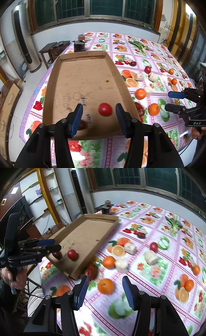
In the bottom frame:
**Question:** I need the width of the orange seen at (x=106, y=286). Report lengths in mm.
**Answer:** 38 mm.

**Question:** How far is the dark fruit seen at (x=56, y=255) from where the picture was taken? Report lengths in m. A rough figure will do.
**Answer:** 0.24 m.

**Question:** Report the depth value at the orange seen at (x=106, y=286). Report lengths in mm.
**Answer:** 152 mm.

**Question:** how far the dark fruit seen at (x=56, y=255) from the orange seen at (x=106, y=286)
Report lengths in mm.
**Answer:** 201 mm.

